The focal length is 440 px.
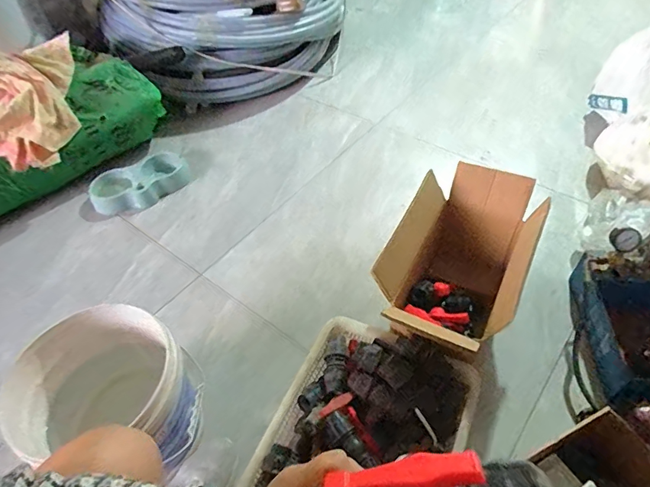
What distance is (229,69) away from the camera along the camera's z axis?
160.9 cm

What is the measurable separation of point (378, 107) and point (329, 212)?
576 millimetres

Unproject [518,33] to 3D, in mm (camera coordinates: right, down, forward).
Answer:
(888, -963, 2037)

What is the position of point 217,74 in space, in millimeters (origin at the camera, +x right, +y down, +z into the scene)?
(-389, -610, 1603)

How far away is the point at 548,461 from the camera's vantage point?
773 millimetres

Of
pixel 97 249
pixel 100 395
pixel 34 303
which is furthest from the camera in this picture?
pixel 97 249

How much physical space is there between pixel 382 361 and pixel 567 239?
2.227 feet

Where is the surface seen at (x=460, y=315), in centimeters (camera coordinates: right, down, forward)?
(28.0, 15.0, 91.7)

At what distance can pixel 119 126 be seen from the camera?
4.415 feet

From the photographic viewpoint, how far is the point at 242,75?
1.628 metres

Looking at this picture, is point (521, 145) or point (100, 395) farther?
point (521, 145)

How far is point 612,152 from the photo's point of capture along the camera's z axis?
121.1cm

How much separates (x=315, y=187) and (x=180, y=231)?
0.420 metres

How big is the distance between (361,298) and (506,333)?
0.337 meters

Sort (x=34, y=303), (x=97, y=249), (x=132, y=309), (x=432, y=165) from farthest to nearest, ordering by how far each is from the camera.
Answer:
(x=432, y=165) → (x=97, y=249) → (x=34, y=303) → (x=132, y=309)

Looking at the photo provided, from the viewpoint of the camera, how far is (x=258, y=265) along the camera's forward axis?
46.05 inches

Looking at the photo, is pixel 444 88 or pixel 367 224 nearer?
pixel 367 224

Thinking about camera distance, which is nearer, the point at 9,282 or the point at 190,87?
the point at 9,282

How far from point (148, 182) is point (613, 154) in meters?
1.313

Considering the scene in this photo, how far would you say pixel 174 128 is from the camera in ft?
5.380

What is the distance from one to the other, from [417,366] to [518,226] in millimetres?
398

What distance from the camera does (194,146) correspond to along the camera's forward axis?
144.2 cm

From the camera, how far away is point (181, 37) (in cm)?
153.5
